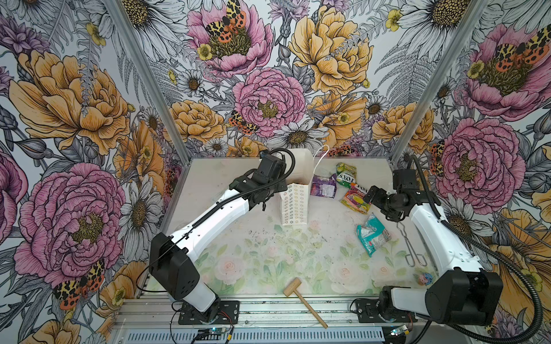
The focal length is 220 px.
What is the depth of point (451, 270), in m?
0.423
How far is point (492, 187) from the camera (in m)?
0.702
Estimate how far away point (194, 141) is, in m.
1.183
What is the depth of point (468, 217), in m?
0.789
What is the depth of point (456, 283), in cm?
40.2
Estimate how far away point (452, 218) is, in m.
0.862
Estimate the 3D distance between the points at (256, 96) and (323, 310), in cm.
91.0
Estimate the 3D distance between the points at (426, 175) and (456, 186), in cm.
17.8
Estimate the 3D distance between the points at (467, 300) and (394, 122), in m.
0.875
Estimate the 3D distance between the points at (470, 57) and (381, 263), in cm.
82.4
